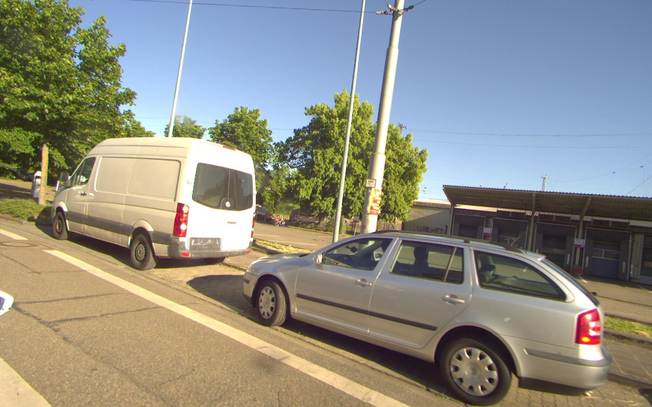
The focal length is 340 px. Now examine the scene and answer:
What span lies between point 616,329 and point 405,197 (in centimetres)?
2873

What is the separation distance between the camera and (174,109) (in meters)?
12.5

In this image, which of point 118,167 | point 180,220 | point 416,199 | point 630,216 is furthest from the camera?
point 416,199

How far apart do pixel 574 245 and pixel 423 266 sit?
1009 inches

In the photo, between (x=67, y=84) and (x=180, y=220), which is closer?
(x=180, y=220)

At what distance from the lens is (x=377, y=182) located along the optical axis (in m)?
7.70

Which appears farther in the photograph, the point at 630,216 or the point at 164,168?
the point at 630,216

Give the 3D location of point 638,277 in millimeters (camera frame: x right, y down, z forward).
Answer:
(20995, 4242, 22650)

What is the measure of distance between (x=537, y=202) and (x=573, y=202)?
2.27 metres

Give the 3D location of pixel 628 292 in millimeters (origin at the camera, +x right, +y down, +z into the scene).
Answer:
(14982, 3835, 16708)

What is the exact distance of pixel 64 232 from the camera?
826 cm

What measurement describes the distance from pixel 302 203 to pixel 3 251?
26.4 metres

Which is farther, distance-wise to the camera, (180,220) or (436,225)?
(436,225)

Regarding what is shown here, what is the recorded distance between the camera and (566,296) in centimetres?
307

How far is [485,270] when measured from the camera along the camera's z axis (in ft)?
12.7

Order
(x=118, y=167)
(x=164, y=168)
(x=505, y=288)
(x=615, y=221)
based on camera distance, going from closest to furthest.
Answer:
(x=505, y=288) → (x=164, y=168) → (x=118, y=167) → (x=615, y=221)

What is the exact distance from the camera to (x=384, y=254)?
403 centimetres

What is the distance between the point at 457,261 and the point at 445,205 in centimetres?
3399

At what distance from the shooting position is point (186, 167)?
6.14 metres

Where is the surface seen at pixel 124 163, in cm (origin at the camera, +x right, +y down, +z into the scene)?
(-437, -101, 721)

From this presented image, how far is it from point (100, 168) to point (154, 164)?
80.2 inches

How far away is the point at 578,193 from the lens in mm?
21287

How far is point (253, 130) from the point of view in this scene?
115 ft
